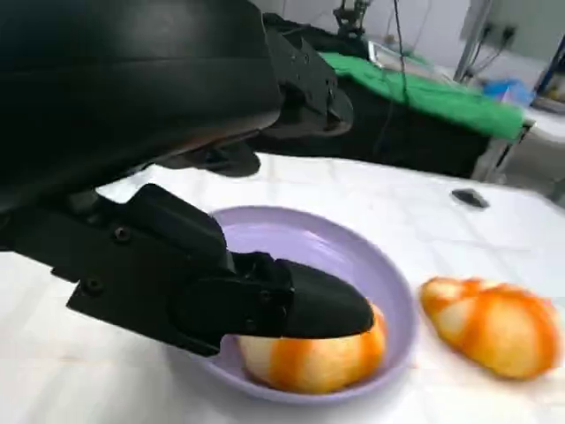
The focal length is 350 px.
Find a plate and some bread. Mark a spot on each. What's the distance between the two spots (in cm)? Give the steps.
Plate: pixel (300, 243), depth ~ 34.3 cm
Bread: pixel (309, 358), depth ~ 19.4 cm
Difference in the image plane ~ 5.2 cm
Depth difference = 34.3 - 19.4 = 14.9 cm
Total distance = sqrt(difference in the image plane**2 + depth difference**2) = sqrt(5.2**2 + 14.9**2) = 15.8 cm
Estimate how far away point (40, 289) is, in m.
0.244
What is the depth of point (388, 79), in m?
0.812
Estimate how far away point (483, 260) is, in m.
0.399
